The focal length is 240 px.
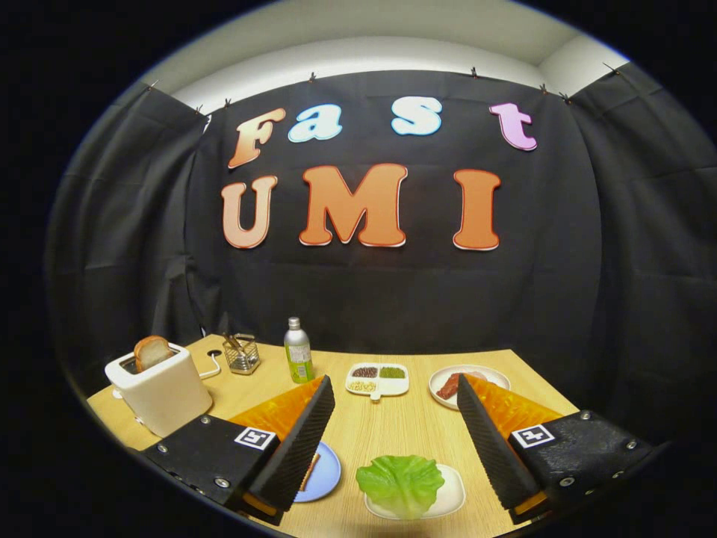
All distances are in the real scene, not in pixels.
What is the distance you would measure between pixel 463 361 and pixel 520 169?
0.792 metres

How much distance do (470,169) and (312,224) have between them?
58.7cm

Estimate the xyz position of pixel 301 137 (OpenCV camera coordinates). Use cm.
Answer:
(-25.5, -60.6, 84.6)

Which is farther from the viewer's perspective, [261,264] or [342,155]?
[261,264]

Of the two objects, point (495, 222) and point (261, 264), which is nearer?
point (495, 222)

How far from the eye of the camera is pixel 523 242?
0.687 m

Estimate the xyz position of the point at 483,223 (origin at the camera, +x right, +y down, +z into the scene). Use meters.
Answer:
(0.402, -0.175, 0.714)

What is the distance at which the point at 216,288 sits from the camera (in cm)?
105.7

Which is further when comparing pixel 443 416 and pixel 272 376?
pixel 272 376

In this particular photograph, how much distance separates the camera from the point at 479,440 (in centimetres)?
7.6

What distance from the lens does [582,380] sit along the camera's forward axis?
59.7cm

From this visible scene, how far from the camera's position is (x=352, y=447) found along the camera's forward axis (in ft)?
1.067

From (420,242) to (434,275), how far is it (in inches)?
5.12

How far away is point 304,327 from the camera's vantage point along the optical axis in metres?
0.893

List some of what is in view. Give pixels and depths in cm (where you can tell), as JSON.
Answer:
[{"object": "green lettuce leaf", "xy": [399, 482]}, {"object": "white toaster", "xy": [163, 393]}, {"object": "wire basket", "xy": [242, 353]}, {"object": "small white tray", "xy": [455, 494]}, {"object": "wooden table", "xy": [391, 429], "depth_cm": 37.7}, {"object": "blue plate", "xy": [328, 471]}]

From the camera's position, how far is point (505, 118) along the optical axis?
0.660 metres

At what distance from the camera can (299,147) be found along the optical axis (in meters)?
0.849

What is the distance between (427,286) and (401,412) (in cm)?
46.6
